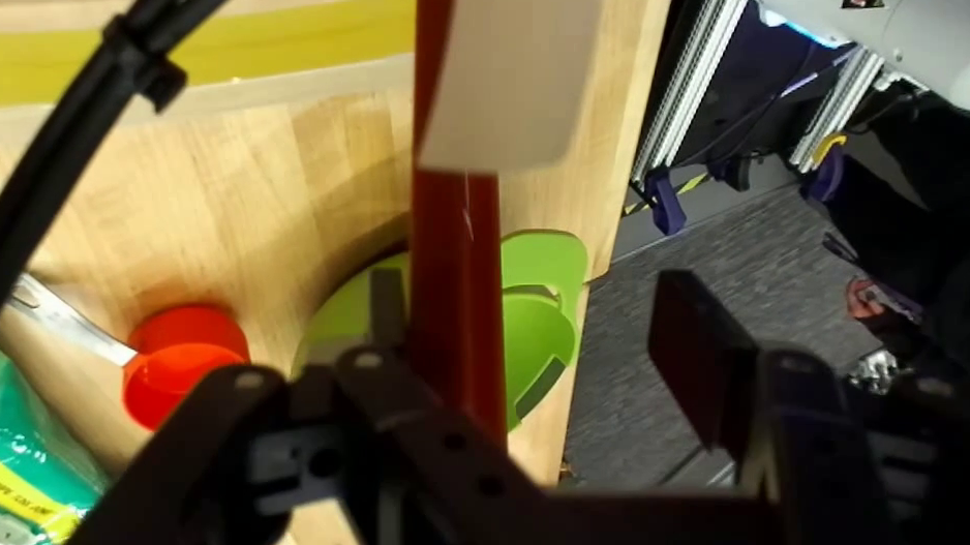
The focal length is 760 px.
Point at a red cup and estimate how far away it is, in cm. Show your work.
Position in the image: (186, 341)
Endpoints: (122, 396), (228, 317)
Span in pixels = sqrt((228 - 122)**2 + (396 - 317)**2) = 132 px
True span ~ 7.2 cm
Depth = focal length * true span / span in pixels = 760 * 7.2 / 132 = 41.5 cm
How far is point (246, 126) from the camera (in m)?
0.368
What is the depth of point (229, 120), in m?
0.361
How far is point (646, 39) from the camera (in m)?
0.443
